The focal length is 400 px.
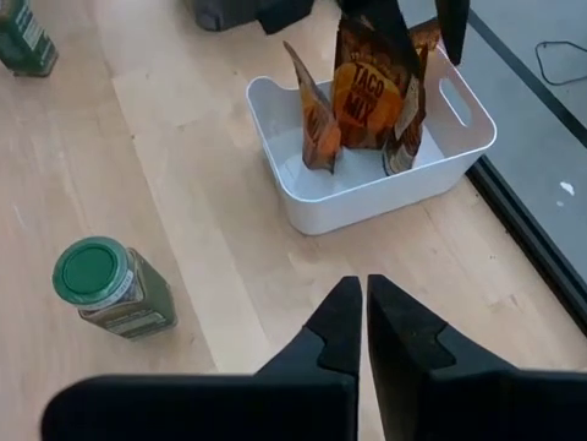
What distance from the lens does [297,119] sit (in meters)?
0.418

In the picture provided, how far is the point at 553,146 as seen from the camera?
145.7cm

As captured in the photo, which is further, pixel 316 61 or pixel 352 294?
pixel 316 61

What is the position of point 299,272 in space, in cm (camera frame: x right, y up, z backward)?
(0.6, -4.7, -36.3)

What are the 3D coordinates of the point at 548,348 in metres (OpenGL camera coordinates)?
(0.222, -0.111, -0.327)

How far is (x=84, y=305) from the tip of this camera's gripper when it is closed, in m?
0.204

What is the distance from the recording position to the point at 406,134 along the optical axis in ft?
1.146

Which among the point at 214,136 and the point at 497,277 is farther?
the point at 214,136

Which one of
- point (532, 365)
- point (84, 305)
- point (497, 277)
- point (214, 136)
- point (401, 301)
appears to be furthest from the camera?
point (214, 136)

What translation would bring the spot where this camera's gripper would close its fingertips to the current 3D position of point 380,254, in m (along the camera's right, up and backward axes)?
(0.064, -0.013, -0.261)

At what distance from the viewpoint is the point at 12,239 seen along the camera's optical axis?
15.02 inches

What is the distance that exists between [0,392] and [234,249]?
208mm

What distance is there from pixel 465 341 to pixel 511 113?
1.757 metres

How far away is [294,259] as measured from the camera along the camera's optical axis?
0.369m

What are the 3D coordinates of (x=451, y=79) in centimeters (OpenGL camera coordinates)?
(15.2, 13.5, -36.8)

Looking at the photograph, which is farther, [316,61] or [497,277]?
[316,61]

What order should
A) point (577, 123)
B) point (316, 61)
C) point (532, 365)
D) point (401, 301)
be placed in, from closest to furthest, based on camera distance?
point (401, 301) < point (532, 365) < point (316, 61) < point (577, 123)

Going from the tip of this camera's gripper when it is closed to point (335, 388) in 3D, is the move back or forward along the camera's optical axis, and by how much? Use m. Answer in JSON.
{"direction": "back", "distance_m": 0.073}

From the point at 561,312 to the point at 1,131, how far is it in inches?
22.95

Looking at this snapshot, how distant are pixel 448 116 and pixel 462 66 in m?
1.497

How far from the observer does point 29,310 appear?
35.2 centimetres

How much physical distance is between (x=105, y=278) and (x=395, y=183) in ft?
0.735

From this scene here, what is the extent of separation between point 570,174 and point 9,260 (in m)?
1.660

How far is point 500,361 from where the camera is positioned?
2.36 inches

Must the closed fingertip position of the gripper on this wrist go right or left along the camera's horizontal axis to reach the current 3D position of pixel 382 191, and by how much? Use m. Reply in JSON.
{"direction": "right", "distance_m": 0.056}

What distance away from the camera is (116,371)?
0.328 metres

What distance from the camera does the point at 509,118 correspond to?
59.88 inches
